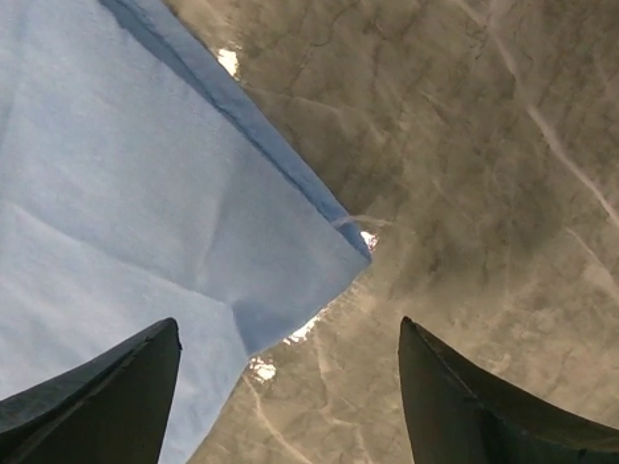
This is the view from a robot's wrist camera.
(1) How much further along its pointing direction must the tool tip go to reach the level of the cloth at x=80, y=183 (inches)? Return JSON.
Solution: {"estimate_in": 1.4}
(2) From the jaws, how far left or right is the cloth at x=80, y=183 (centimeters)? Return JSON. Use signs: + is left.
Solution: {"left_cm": 6.1}
